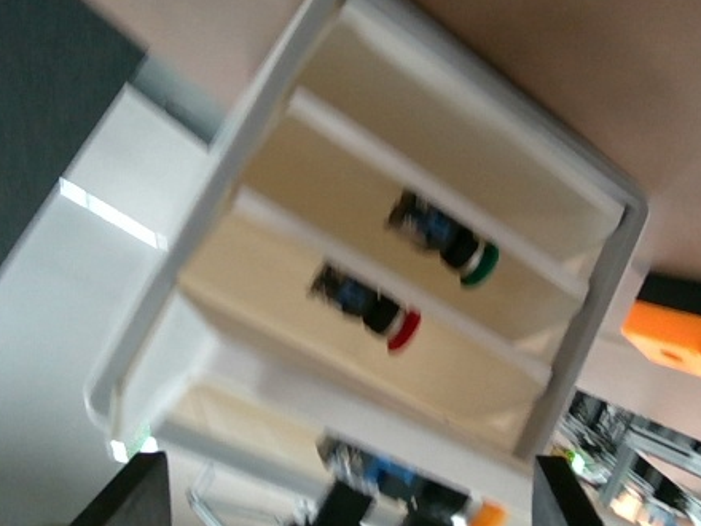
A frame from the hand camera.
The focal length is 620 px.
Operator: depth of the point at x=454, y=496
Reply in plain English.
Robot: Roughly 27.4 centimetres from the viewpoint.
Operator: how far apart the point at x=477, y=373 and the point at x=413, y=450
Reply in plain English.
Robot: I get 22.5 centimetres.
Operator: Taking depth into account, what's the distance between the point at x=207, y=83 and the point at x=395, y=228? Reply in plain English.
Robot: About 43.0 centimetres apart.
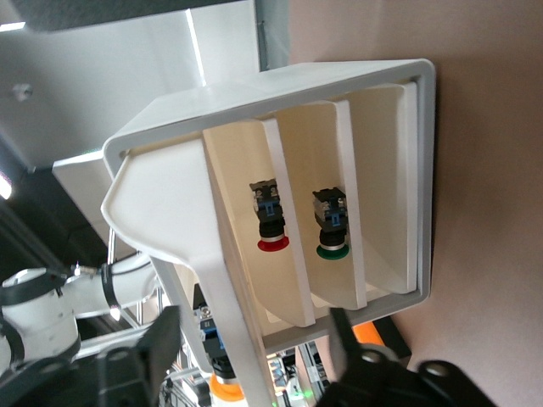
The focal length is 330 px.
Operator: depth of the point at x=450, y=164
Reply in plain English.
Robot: Roughly 31.3 centimetres from the viewpoint.
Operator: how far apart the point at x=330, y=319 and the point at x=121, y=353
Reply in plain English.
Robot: I get 8.3 centimetres.
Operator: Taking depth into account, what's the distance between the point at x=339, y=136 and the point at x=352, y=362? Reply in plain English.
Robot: About 23.6 centimetres apart.
